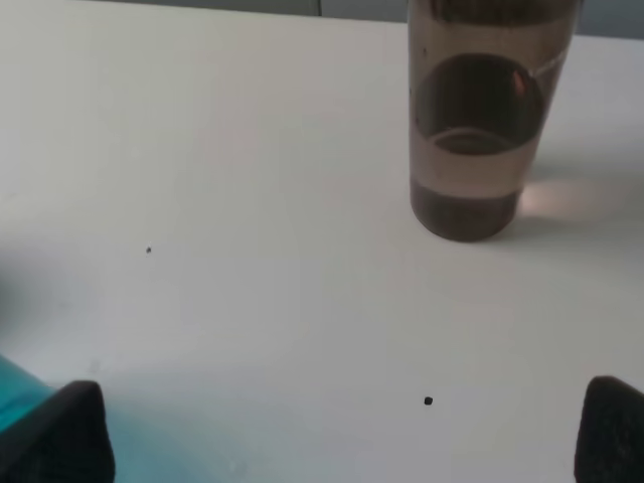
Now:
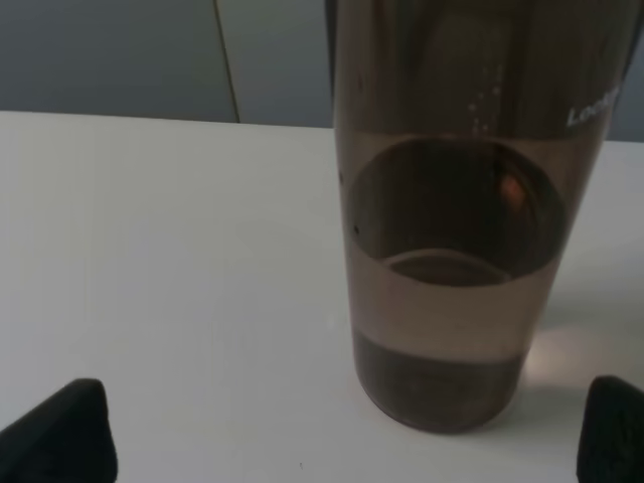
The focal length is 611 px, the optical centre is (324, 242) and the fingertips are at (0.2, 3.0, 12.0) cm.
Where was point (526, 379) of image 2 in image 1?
[523, 210]
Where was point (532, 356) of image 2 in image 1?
[528, 196]
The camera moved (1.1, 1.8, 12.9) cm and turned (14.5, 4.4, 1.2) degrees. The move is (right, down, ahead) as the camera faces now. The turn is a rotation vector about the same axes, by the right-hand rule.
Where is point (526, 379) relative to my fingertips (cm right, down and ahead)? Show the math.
In image 1: (523, 210)
Lens distortion: small
With the camera's turn undone = (523, 210) rotated by (-14.5, -4.4, -1.2) degrees = (476, 362)
Shift in x = 476 - 526 = -50 px
Pixels from centre = 476 - 324 = 152 px
Depth = (focal length * move right - pixels from centre * move ahead) / shift = (611 * 1.1 - 152 * 12.9) / (-50) = (672.1 - 1960.8) / (-50) = -1288.7 / (-50) = 25.8 cm
Right of the camera = (x - centre x) * depth / focal length = (526 - 324) * 25.8 / 611 = 8.5 cm
Down from the camera = (y - centre y) * depth / focal length = (379 - 242) * 25.8 / 611 = 5.8 cm
From the fingertips = (right, down, depth) - fingertips = (8.5, 5.8, 25.8) - (0.2, 3.0, 12.0) = (8.3, 2.8, 13.8) cm
If I closed now, would that point be between the fingertips? no
